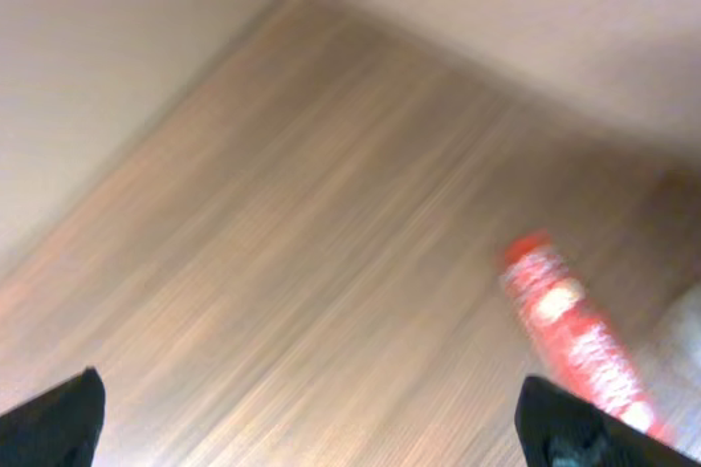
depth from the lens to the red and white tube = 11.1 inches
